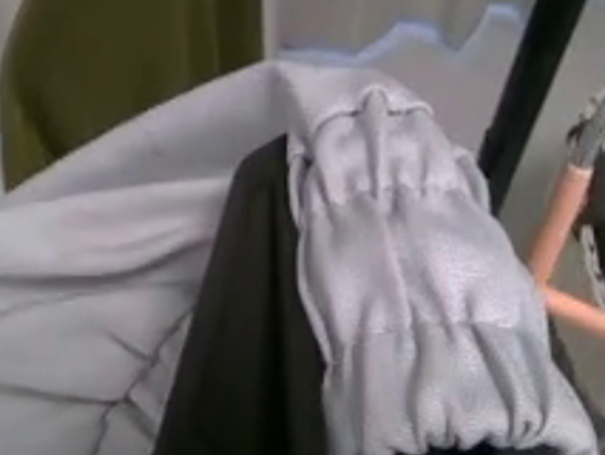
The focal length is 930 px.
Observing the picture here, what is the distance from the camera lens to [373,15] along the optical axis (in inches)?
71.58

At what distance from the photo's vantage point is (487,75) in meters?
1.90

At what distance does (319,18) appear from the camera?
1739 millimetres

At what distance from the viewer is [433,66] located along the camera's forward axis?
6.223 ft

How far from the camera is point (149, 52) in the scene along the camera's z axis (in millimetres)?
656

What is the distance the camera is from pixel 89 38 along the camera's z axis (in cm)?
58.0
